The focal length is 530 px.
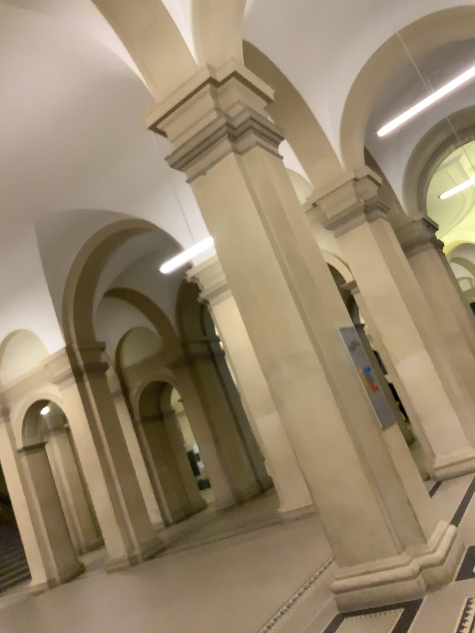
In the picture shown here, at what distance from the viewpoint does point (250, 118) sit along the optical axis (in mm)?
4980

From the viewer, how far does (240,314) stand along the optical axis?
483 centimetres

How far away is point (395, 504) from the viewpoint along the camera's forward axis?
4195mm

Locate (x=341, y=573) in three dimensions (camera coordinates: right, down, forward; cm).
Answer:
(84, 210, 423)

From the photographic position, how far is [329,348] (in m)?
4.48

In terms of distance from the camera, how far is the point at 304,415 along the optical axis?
4.43 m

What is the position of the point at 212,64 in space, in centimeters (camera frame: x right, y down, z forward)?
(-22, -226, 489)

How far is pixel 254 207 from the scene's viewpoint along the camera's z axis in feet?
15.6

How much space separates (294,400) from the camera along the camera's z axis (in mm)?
4488

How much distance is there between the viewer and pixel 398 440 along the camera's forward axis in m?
4.57

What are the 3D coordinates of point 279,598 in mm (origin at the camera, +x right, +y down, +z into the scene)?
(395, 2633, 4852)

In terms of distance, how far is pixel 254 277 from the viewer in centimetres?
472

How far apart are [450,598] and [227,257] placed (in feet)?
10.4

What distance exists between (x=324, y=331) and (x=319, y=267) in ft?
2.18

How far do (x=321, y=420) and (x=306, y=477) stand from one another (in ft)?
1.67
